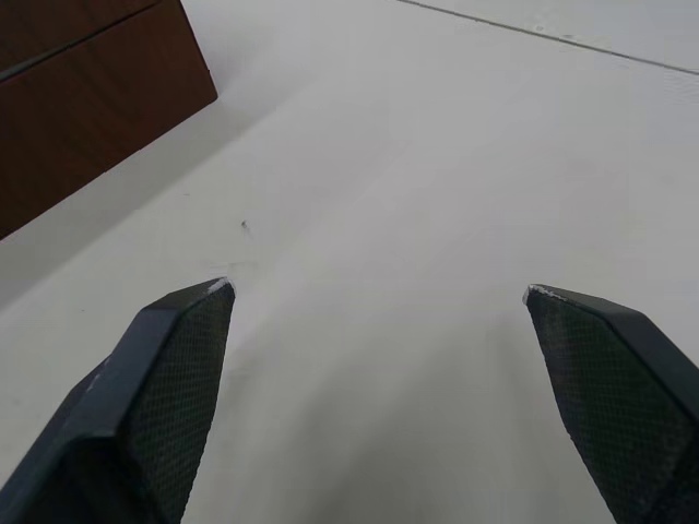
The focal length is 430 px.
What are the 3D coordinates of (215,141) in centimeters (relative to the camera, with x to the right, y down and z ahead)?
(-6.3, -5.6, 20.1)

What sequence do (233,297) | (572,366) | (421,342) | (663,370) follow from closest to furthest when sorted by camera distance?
1. (663,370)
2. (572,366)
3. (233,297)
4. (421,342)

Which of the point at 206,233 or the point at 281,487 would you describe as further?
the point at 206,233

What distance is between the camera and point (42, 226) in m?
0.182

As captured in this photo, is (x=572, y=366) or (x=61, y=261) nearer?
(x=572, y=366)

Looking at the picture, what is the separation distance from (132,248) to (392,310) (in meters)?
0.106

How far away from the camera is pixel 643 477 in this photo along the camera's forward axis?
0.063 metres

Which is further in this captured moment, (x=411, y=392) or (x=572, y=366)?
(x=411, y=392)

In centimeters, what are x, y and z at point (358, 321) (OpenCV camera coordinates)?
(0.3, 1.9, 13.4)

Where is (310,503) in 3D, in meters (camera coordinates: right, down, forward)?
(-0.010, 0.060, 0.105)

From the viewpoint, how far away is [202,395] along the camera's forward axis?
79 mm

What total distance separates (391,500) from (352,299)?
0.194 ft

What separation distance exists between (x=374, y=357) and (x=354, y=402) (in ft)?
0.047

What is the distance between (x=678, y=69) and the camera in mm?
189

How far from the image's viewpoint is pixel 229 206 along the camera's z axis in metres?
0.174

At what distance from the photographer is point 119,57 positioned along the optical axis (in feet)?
0.577

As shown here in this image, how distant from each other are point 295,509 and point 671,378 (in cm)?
8.6

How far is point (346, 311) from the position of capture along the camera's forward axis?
5.39 inches

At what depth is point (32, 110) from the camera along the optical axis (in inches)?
6.38

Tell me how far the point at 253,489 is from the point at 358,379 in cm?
3.9

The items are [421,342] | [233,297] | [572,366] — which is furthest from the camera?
[421,342]

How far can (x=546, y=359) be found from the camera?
0.093 metres

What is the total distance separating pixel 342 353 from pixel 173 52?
15.8 cm
